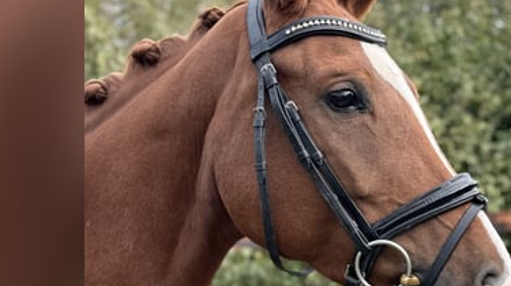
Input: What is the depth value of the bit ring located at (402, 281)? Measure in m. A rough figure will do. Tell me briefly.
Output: Maybe 1.3m.
